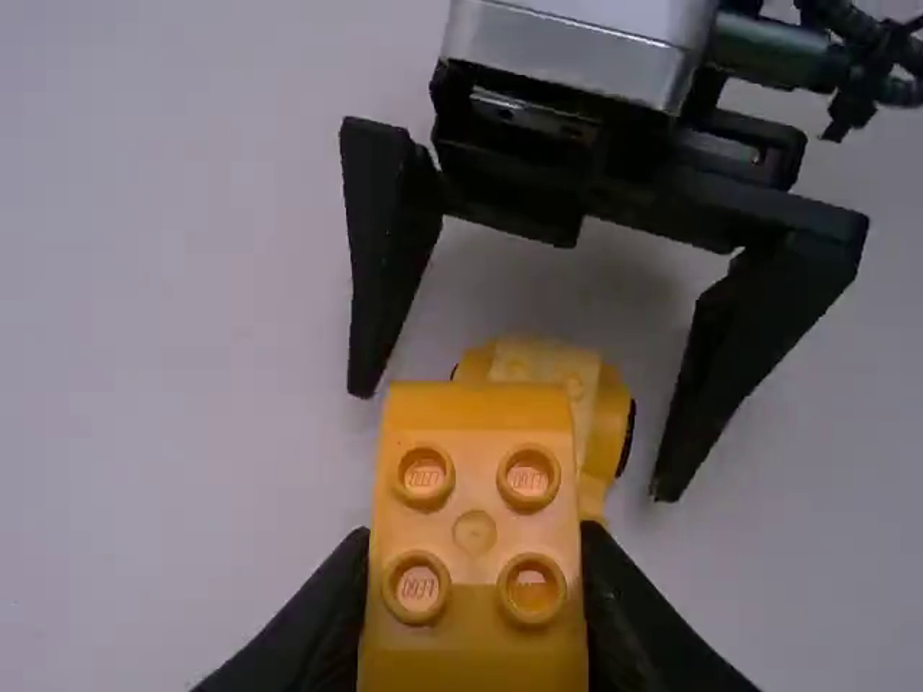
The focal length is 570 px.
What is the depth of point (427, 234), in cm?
19.2
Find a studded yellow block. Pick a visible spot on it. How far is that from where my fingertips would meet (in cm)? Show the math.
Where the fingertips would meet: at (476, 555), depth ≈ 9.5 cm
Studded yellow block: at (476, 590), depth ≈ 7.9 cm
Ahead = object depth - fingertip depth = 7.9 - 9.5 = -1.6 cm
Right of the fingertips ≈ 0.0 cm
Down from the fingertips ≈ -0.1 cm
Distance = √(ahead² + right² + down²) = √((-1.6)² + 0.0² + (-0.1)²) = 1.6 cm
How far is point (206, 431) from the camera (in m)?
0.202
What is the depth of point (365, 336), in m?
0.164
